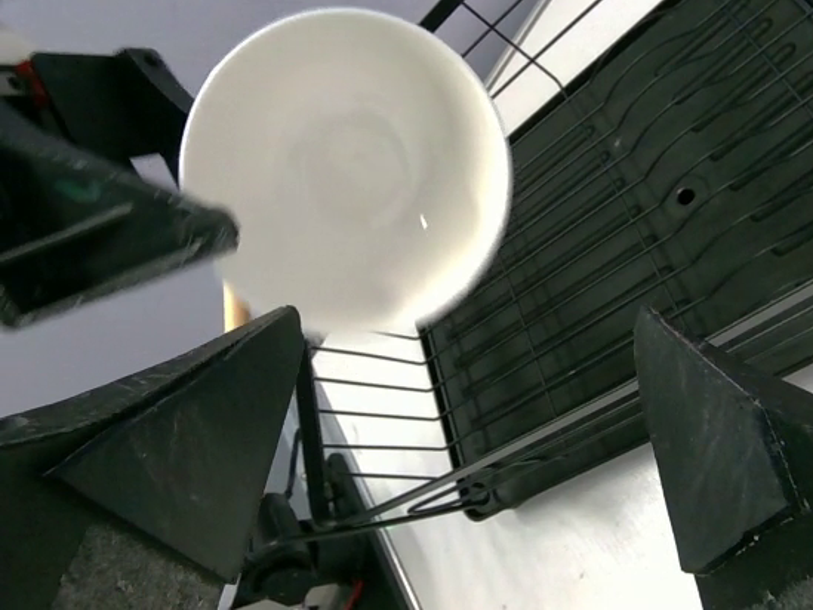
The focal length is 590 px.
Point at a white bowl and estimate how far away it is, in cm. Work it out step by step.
Location: (344, 132)
Edges: (181, 171), (510, 171)
Size in pixels = 510 − 181 = 329 px
Actual size ≈ 11.3 cm
Depth = focal length × actual size ÷ size in pixels = 590 × 11.3 ÷ 329 = 20.3 cm
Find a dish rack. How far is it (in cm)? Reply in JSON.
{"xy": [729, 142], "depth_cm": 42.3}
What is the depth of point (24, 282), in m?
0.196
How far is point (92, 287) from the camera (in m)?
0.198
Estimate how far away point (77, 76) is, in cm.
25.0
